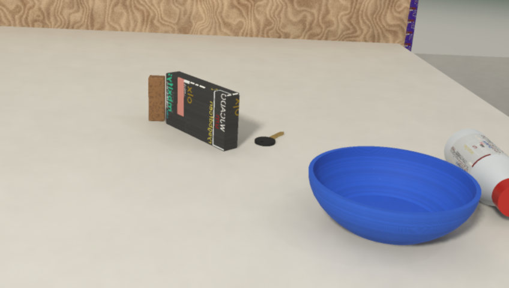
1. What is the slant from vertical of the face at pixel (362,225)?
31°
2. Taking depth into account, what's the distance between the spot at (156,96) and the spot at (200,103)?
79mm
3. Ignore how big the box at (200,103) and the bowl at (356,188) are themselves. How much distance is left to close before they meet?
128mm
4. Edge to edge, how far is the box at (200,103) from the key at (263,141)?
25mm
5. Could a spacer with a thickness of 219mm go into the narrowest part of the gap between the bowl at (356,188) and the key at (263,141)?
No
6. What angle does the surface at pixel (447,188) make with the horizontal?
59°
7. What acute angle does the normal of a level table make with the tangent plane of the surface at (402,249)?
90°
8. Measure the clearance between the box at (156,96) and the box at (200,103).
8mm
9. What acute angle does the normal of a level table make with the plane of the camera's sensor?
20°
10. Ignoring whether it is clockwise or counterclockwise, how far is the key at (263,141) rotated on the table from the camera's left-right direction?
65°
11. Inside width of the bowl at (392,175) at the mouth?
128mm
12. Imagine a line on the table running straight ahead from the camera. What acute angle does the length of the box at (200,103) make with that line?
43°
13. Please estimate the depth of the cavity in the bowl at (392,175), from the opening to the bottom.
37mm
